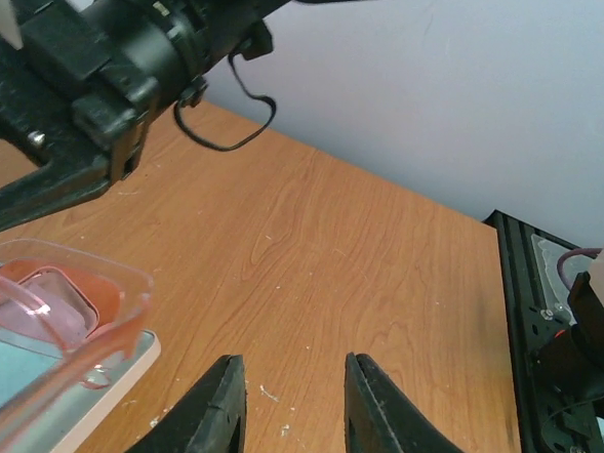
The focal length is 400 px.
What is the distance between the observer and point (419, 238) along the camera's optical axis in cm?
58.5

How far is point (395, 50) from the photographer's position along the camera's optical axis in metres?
0.60

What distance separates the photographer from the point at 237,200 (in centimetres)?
52.4

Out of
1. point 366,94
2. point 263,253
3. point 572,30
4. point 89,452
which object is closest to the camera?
point 89,452

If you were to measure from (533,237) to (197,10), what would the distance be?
665mm

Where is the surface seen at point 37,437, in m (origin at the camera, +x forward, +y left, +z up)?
(0.260, 0.179, -0.142)

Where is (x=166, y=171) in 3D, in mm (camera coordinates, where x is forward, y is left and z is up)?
(521, 178, 72)

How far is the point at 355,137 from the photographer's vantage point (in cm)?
69.8

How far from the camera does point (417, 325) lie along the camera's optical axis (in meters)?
0.46

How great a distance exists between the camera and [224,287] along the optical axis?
417 mm

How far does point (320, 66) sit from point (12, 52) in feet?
1.81

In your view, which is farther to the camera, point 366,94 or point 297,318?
point 366,94

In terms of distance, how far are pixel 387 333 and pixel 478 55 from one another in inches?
16.44

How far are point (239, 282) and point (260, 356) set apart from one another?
8.7 cm

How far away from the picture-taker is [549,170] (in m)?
0.64

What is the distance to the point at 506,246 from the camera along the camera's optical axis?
0.64 metres

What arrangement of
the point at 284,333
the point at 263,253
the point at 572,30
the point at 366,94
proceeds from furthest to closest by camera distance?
the point at 366,94
the point at 572,30
the point at 263,253
the point at 284,333

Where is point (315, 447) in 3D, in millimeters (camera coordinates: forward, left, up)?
(329, -11, -184)

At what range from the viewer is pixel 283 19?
623mm

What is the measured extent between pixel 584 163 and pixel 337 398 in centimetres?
53.7

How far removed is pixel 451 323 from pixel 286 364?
8.70 inches

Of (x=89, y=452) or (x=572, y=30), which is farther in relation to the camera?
(x=572, y=30)

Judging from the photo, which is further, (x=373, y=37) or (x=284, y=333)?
(x=373, y=37)
